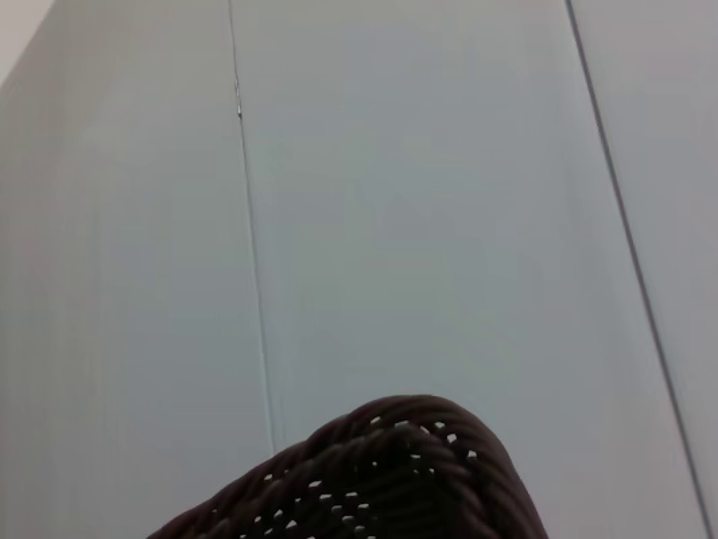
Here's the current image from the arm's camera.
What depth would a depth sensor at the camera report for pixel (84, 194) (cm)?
~102.8 cm.
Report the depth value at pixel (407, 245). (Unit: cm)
~62.2 cm.
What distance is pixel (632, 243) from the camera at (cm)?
~49.5 cm.
